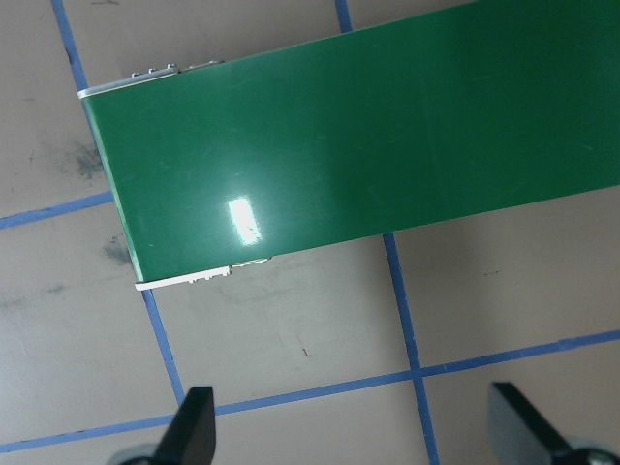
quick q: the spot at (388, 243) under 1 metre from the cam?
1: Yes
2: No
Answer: 1
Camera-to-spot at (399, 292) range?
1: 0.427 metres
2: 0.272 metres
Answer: 1
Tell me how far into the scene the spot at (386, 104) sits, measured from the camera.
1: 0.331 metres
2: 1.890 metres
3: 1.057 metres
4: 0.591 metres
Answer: 1
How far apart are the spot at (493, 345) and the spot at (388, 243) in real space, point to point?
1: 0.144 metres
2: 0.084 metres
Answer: 1
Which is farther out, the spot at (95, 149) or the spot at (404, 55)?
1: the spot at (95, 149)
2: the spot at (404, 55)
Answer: 1
